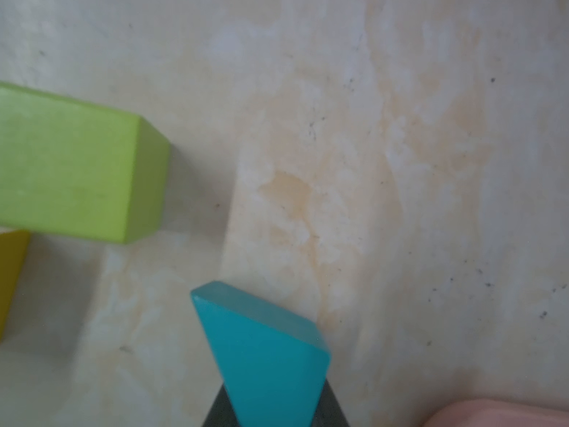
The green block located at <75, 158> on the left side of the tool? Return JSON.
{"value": true}
